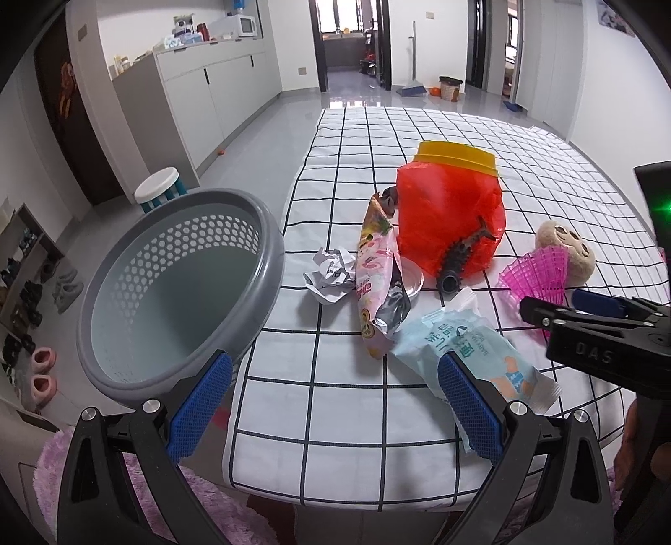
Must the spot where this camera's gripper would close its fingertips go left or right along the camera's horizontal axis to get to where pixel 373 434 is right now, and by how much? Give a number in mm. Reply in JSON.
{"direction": "right", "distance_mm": 23}

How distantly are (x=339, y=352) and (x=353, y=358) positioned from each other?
0.011 m

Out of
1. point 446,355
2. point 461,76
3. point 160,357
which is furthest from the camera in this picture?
point 461,76

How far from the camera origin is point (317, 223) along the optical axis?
25.0 cm

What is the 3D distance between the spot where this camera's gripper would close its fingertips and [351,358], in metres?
0.042

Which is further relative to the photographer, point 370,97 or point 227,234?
point 370,97

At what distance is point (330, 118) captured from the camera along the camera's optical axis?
46.1 cm

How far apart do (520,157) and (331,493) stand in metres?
0.549

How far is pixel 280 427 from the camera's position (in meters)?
0.140

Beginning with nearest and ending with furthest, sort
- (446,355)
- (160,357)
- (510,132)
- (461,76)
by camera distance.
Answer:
(446,355) → (160,357) → (510,132) → (461,76)

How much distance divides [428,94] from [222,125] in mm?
2300

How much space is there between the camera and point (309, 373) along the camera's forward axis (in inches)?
6.40

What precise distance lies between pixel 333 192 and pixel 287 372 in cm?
20.1

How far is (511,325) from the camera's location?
6.65 inches

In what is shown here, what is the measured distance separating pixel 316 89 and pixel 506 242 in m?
3.161

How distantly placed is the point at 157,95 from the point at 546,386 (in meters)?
1.524

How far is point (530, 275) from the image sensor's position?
16.3 cm

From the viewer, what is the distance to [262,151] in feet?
4.634

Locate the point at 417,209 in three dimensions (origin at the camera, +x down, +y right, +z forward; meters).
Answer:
(-0.053, 0.061, 0.180)

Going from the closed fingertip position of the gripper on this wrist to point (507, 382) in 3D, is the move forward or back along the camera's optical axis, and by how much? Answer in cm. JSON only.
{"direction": "back", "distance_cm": 2.0}

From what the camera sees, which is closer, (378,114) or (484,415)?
(484,415)

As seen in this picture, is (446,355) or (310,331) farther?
(310,331)

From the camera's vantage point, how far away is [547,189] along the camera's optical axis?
0.933 feet

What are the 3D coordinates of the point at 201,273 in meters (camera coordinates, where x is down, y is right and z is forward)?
(-0.011, -0.211, 0.363)

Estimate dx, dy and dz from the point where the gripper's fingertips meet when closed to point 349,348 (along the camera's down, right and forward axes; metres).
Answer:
(0.011, 0.010, 0.042)

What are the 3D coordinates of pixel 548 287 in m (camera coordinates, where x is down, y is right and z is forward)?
(0.005, 0.168, 0.153)

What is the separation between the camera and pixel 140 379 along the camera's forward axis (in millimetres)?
226
